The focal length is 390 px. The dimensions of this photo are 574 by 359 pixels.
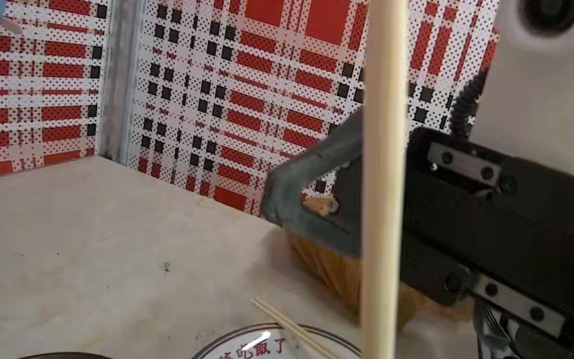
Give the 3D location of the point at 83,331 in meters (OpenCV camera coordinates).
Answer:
(-0.179, 0.130, 0.417)

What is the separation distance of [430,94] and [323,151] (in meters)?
0.537

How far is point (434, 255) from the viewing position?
16.9 centimetres

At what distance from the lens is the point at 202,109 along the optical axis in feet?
2.578

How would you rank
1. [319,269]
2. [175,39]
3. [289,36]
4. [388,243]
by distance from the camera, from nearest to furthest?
[388,243] < [319,269] < [289,36] < [175,39]

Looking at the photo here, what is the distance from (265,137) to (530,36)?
623mm

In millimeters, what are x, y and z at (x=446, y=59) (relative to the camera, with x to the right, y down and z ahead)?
(258, -181, 592)

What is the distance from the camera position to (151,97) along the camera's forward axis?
82.1 centimetres

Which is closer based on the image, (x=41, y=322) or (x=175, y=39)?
(x=41, y=322)

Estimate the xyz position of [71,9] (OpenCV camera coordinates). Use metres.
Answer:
(-0.335, -0.258, 0.714)

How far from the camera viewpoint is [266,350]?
406mm

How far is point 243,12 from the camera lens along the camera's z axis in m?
0.713

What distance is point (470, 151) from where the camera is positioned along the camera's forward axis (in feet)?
0.541

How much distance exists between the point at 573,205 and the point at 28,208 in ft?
2.060

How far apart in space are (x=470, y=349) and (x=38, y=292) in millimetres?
478

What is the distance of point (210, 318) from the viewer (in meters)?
0.456

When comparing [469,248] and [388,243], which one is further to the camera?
[469,248]

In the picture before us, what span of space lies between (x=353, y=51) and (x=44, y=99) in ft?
1.657

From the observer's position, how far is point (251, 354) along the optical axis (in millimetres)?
399

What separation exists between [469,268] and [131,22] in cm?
77.8

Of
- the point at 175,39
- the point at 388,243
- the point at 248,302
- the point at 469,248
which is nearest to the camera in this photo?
the point at 388,243

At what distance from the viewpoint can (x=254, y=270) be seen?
1.810ft

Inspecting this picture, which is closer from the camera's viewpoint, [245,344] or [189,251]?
[245,344]
